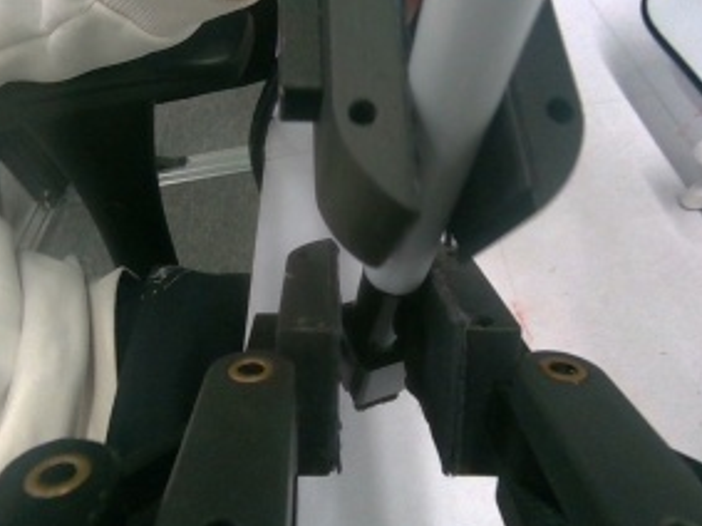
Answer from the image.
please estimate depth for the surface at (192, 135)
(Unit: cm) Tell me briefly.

153.7cm from the camera.

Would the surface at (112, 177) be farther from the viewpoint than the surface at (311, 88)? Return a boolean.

true

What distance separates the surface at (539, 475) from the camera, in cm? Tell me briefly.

Roughly 6.6cm from the viewpoint.

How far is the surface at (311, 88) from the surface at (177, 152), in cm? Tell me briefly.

It comes to 153.8cm.

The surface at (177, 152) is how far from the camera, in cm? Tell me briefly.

It's 149.9cm away.

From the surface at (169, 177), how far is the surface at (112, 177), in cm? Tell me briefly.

My estimate is 105.2cm.

